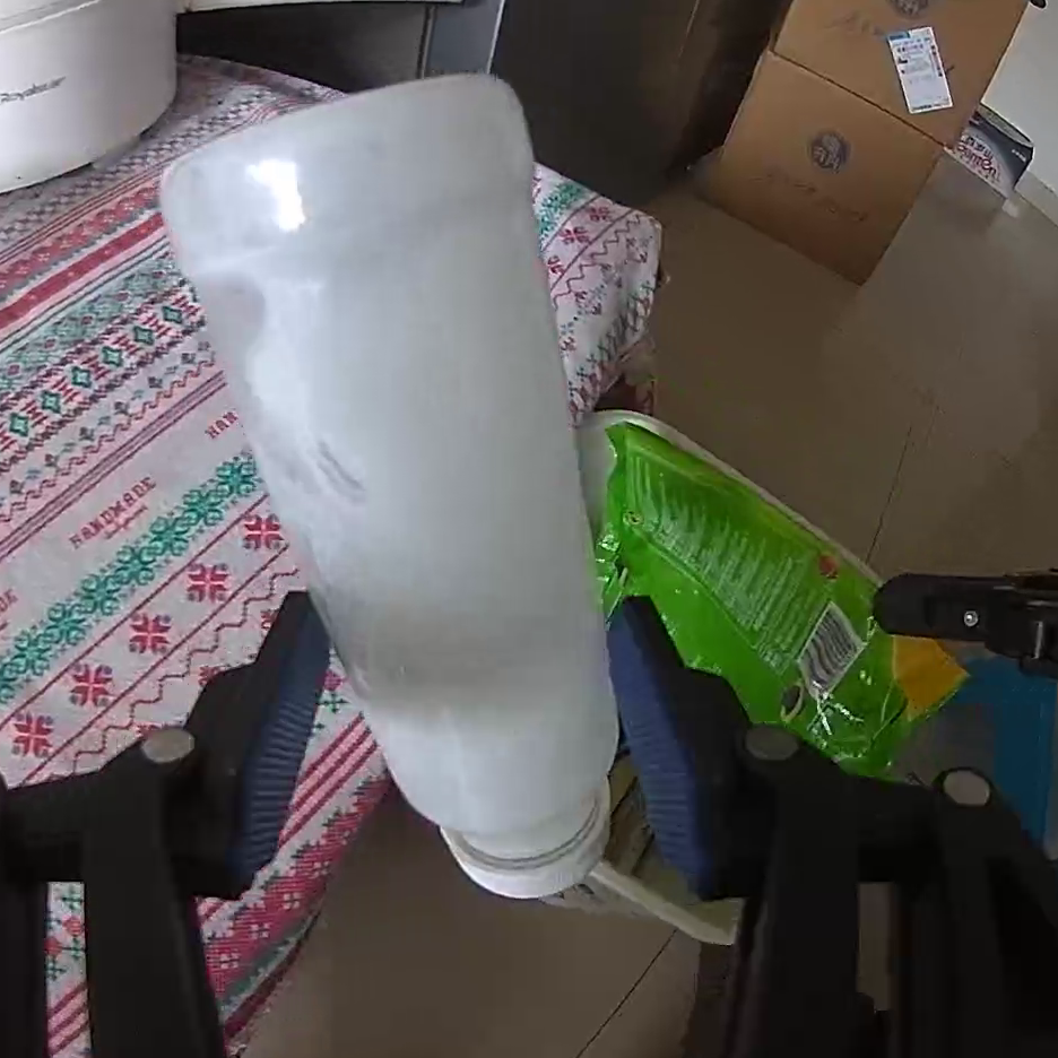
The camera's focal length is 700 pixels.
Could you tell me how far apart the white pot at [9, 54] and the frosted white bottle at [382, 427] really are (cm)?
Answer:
34.3 centimeters
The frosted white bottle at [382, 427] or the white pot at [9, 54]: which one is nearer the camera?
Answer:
The frosted white bottle
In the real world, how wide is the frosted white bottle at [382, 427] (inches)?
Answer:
1.9 inches
